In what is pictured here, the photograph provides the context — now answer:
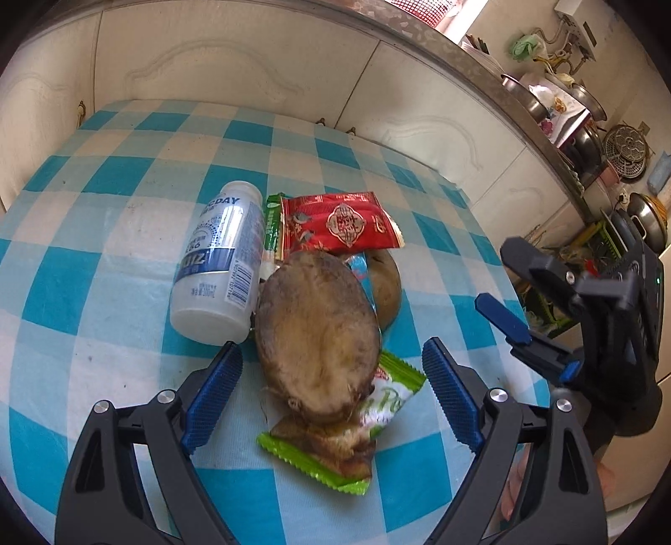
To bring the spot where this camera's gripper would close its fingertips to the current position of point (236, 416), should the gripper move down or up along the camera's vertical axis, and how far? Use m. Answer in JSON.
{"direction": "down", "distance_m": 0.034}

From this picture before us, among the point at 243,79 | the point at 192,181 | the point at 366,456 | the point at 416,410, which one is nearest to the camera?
the point at 366,456

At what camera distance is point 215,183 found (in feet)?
0.612

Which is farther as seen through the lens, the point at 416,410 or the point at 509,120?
the point at 509,120

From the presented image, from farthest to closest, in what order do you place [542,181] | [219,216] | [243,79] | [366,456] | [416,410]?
[542,181] > [243,79] > [416,410] > [219,216] > [366,456]

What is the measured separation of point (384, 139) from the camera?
382 millimetres

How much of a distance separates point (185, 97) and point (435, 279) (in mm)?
394

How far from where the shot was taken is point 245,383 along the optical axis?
0.115 meters

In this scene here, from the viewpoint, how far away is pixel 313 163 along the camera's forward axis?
26.1 centimetres

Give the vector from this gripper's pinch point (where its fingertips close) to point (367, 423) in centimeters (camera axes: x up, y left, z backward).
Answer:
(-3.4, -1.7, 2.7)

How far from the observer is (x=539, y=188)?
50.6 centimetres

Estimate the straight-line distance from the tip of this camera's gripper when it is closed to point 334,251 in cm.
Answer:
5.5

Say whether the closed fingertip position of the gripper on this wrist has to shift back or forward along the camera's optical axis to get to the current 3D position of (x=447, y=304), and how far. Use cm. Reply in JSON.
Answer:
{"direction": "forward", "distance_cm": 8.3}

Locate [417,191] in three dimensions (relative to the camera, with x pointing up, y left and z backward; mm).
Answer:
(113, -117, -328)

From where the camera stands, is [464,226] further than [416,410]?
Yes

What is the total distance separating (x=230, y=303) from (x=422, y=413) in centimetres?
13.5

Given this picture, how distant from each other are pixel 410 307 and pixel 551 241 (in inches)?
39.40

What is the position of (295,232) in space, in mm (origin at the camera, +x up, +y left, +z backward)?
(26, 22, -157)

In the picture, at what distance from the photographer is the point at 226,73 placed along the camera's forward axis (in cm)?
24.3

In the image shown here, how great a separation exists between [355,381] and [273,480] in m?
0.066

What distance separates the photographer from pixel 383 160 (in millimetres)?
345

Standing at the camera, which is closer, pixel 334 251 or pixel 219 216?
pixel 219 216

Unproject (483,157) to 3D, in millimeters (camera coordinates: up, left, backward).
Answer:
(242, -314, -425)

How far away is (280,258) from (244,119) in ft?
0.772

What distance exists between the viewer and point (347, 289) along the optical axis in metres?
0.131

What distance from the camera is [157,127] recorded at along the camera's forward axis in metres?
0.202

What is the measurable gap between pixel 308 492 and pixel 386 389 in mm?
68
